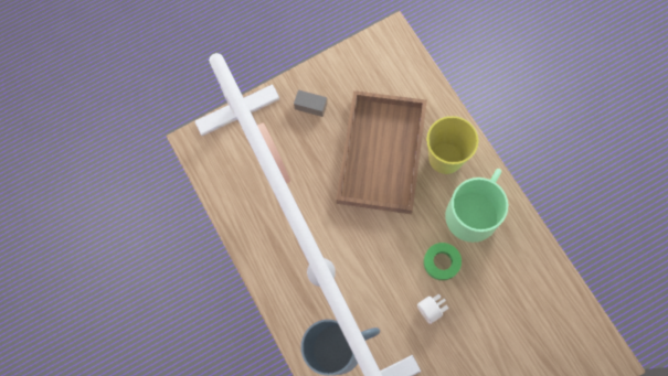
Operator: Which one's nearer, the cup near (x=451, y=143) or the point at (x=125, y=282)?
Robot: cup near (x=451, y=143)
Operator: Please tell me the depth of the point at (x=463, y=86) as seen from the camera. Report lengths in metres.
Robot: 2.13
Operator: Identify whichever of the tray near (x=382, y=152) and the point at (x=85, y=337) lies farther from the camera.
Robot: point at (x=85, y=337)
